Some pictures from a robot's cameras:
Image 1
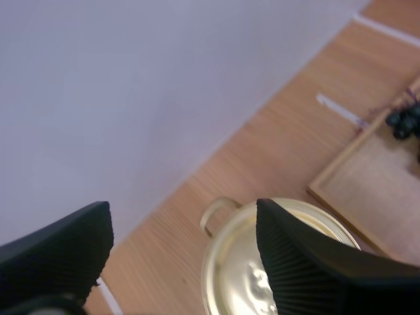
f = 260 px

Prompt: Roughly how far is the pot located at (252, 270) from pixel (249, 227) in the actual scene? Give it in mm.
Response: 46 mm

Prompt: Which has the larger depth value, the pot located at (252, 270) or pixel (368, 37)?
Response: Pixel (368, 37)

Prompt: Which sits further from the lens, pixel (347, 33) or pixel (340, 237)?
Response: Pixel (347, 33)

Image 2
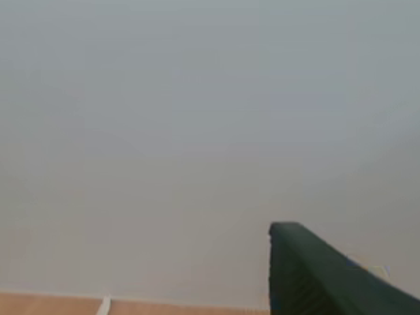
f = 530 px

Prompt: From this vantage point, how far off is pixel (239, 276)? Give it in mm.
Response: 500 mm

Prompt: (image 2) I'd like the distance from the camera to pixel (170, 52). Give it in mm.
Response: 446 mm

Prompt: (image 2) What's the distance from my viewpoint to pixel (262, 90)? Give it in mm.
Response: 448 mm

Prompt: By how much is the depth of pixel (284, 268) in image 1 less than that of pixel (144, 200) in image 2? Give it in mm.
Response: 401 mm

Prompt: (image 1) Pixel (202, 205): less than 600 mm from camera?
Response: Yep

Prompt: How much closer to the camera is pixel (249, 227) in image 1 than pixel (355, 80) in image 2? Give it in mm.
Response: 145 mm

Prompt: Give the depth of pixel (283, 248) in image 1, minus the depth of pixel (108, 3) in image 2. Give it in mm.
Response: -352 mm

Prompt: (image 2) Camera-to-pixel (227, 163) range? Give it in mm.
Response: 470 mm

